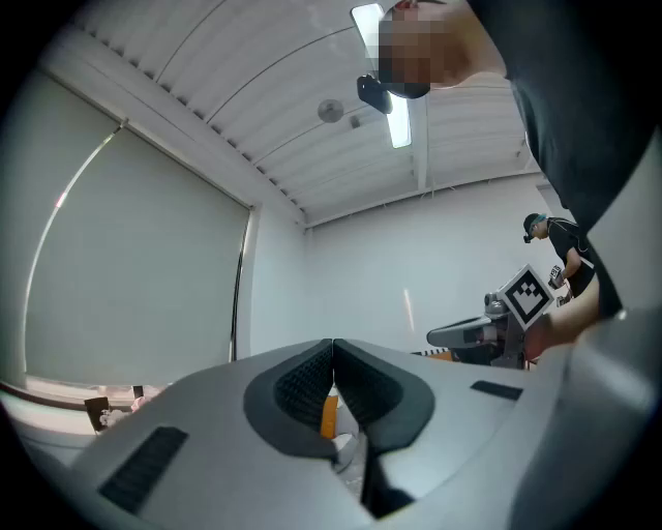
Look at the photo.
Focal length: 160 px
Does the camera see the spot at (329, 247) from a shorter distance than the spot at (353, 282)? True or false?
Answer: false
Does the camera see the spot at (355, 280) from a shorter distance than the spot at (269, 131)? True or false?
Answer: false
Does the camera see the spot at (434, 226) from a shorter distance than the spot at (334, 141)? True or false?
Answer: false
